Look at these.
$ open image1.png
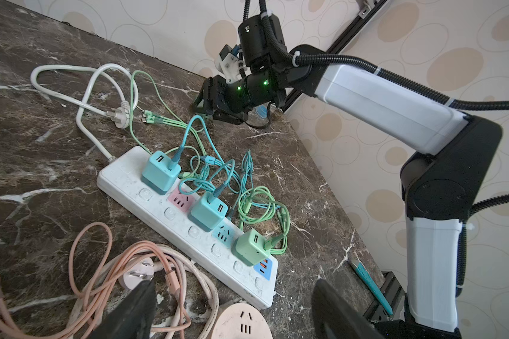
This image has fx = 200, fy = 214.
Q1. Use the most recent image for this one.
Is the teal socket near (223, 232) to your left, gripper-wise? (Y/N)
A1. Y

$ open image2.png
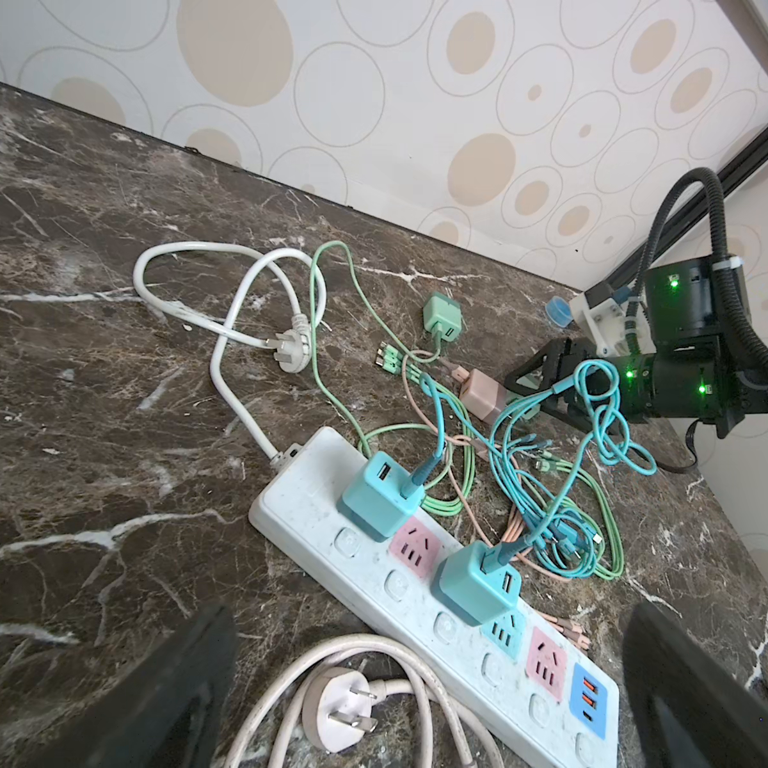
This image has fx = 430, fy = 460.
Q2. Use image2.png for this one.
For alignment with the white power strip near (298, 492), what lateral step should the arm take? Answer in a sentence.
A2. Laterally, the white power strip near (298, 492) lies away from the gripper tips by 81 millimeters to the left.

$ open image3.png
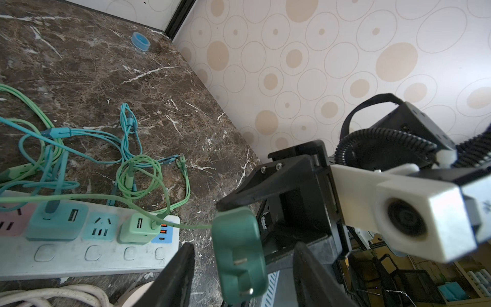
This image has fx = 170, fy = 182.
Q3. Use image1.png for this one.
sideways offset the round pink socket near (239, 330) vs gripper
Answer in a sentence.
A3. Relative to the jaws, the side-to-side position of the round pink socket near (239, 330) is 11 millimeters to the right.

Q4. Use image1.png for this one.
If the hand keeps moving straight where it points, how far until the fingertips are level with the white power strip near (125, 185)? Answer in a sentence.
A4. Projected onto the approach axis, the distance from the fingertips to the white power strip near (125, 185) comes to 174 millimeters.

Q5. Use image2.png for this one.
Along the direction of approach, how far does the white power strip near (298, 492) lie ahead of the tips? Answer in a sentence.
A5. The along-axis distance from the fingertips to the white power strip near (298, 492) works out to 159 millimeters.

